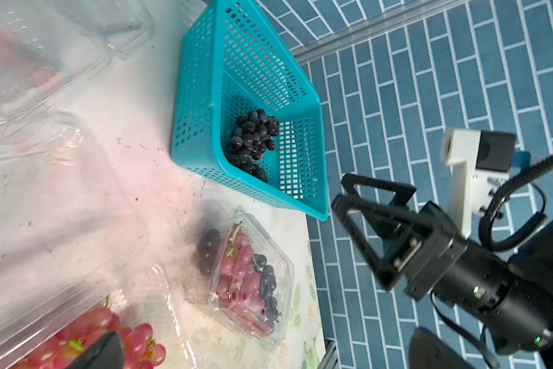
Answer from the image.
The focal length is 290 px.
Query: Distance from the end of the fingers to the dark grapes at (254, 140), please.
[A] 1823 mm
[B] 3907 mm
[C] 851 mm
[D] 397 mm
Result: D
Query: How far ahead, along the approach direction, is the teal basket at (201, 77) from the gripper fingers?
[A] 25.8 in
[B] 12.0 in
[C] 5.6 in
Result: B
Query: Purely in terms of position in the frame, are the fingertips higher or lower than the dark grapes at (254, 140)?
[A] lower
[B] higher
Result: A
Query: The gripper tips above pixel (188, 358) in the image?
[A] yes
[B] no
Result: A
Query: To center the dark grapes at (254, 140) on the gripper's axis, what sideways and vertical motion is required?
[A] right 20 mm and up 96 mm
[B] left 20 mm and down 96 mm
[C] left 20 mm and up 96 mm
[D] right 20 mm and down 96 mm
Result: B
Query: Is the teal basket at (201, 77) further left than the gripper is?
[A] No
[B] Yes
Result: B
